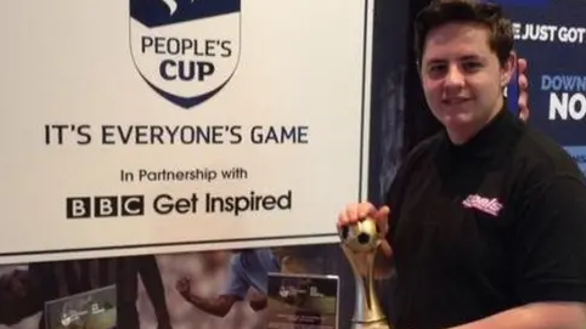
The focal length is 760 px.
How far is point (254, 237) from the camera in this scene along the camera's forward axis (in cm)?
209

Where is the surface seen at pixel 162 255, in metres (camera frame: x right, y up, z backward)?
(-0.34, -0.24, -2.00)

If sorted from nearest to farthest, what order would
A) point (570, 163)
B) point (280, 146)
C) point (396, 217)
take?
1. point (570, 163)
2. point (396, 217)
3. point (280, 146)

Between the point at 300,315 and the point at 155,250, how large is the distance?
41 cm

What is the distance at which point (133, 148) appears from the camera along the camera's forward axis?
1930mm

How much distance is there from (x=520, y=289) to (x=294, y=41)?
98 centimetres

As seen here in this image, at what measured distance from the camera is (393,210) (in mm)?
1785

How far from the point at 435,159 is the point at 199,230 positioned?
0.69m

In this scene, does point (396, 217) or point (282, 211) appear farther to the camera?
point (282, 211)

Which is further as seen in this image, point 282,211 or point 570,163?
point 282,211

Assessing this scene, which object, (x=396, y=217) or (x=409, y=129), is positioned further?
(x=409, y=129)

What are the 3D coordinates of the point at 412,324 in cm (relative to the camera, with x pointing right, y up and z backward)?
(26, -34, -162)

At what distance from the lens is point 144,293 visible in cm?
200

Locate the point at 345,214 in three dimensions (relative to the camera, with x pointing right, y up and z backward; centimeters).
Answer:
(12, -11, -168)

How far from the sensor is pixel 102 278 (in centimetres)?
194

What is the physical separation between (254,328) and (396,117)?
0.74 metres

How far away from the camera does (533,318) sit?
4.40 feet

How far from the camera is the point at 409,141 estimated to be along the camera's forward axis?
2252 mm

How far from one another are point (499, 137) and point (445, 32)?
0.24 meters

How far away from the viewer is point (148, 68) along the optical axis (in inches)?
76.2

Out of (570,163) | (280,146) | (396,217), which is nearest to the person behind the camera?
(570,163)

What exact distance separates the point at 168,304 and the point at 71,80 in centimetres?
64

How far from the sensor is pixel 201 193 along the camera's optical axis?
2016 millimetres
